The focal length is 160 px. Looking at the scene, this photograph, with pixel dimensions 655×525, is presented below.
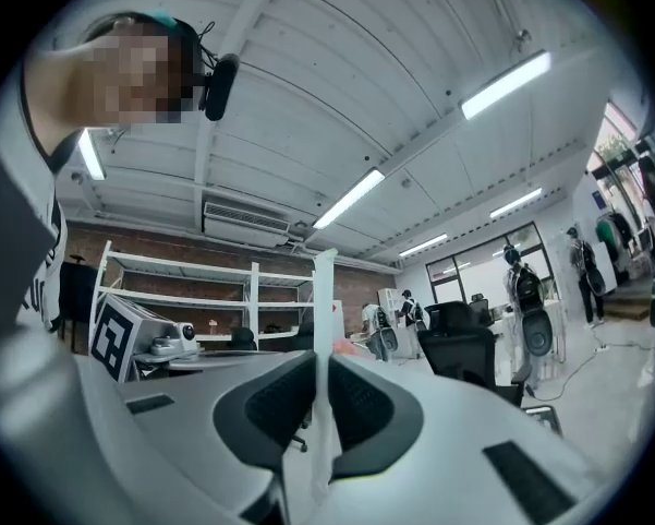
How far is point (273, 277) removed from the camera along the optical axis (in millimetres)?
2324

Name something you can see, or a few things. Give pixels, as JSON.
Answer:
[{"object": "straw", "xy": [323, 305]}]

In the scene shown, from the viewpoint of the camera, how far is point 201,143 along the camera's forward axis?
3.597ft

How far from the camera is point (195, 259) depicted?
7.054 feet

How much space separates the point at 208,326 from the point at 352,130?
3044 millimetres

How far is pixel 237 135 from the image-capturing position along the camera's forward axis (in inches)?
50.30

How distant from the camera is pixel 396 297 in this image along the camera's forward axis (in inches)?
178.03

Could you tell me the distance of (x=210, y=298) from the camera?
2117 mm

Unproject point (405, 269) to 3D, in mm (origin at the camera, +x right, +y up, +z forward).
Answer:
(2651, -209, 5236)

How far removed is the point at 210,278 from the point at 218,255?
44.2 cm

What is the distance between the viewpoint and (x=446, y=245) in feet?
14.046

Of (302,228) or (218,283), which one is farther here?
(302,228)

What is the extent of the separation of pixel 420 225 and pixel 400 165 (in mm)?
2060

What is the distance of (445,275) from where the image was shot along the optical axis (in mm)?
4270

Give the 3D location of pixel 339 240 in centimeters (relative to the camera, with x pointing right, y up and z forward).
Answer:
(26.6, 48.5, 361.6)

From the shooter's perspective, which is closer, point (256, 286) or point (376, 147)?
point (376, 147)

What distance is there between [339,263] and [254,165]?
276.3 centimetres
